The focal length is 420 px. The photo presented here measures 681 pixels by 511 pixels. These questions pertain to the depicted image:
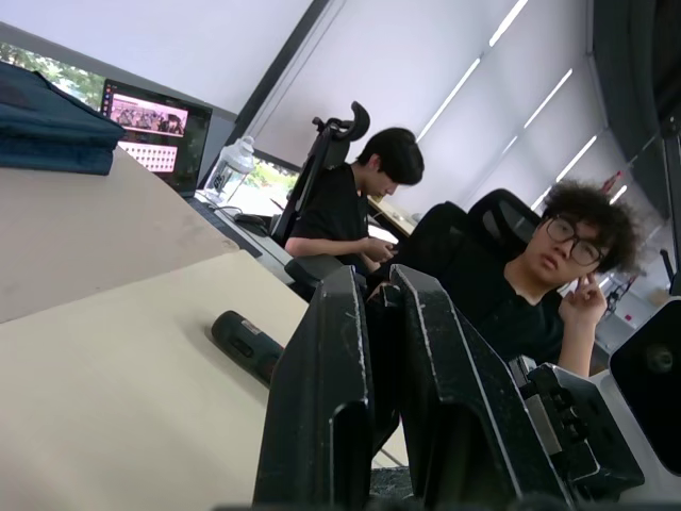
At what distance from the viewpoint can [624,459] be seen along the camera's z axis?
13.2 cm

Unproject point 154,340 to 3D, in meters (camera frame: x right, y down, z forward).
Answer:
(-0.162, 0.074, 0.362)

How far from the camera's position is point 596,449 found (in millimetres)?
131

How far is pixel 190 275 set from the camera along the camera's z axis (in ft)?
1.589

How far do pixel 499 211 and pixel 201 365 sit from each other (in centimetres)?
91.0

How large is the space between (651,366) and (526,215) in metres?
0.998

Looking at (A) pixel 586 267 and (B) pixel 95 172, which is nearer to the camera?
(B) pixel 95 172

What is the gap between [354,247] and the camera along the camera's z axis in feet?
4.543

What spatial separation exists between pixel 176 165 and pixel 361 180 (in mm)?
749

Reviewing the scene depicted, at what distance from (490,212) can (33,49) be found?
1.006 m

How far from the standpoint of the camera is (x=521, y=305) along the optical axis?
3.321ft

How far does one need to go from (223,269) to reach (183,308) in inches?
5.00

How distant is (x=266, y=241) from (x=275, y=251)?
0.052 m

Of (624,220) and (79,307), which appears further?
(624,220)

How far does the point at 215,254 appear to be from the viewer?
0.565m

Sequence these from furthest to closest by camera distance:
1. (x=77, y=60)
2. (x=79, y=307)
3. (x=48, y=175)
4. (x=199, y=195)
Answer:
(x=199, y=195)
(x=77, y=60)
(x=48, y=175)
(x=79, y=307)

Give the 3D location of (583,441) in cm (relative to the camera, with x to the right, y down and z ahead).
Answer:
(7.8, 6.0, 13.3)

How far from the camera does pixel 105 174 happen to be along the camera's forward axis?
0.529 meters

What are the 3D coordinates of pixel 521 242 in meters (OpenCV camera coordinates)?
(0.455, -0.033, 1.046)

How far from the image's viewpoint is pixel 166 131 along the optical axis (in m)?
0.829

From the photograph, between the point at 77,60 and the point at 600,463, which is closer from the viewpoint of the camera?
the point at 600,463

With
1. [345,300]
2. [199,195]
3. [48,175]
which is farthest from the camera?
[199,195]

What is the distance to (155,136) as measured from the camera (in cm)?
81.5
